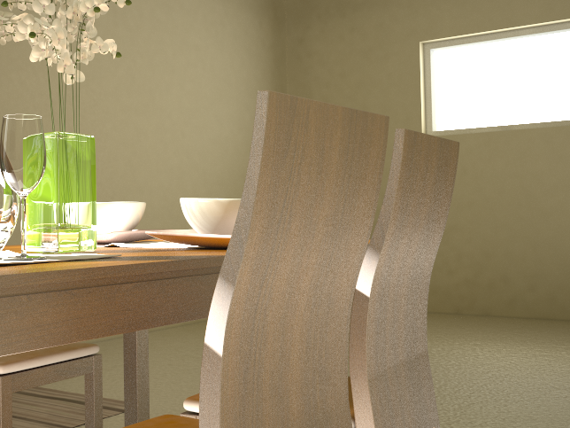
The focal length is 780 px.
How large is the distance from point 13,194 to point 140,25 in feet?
15.9

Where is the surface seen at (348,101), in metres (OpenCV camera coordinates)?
(0.59, -1.05, 7.38)

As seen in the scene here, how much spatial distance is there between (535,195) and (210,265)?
561 centimetres

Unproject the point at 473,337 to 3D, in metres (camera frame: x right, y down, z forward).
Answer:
(1.30, 0.85, 5.60)

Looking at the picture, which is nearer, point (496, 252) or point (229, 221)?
point (229, 221)

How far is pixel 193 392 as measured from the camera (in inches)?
153

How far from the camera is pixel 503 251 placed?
21.8ft

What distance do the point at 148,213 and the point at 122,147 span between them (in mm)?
557

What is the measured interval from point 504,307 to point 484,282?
26cm

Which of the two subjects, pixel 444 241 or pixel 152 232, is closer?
pixel 152 232

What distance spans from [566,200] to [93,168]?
5410 millimetres

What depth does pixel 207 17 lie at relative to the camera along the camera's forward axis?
662 centimetres

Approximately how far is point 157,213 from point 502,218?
2.84 meters

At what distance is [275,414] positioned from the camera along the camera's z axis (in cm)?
114

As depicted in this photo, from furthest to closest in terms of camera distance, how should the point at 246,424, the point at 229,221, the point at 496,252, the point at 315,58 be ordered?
the point at 315,58 > the point at 496,252 > the point at 229,221 > the point at 246,424

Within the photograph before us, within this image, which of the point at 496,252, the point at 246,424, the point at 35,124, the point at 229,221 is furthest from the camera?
the point at 496,252

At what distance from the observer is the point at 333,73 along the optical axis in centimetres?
745

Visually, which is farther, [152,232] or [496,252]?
[496,252]

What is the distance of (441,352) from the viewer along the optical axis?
500cm

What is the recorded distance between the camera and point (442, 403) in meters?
3.65

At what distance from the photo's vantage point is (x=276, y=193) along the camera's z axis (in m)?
1.03

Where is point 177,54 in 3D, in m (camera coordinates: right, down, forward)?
(-0.87, -1.29, 6.27)

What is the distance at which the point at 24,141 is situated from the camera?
1214mm
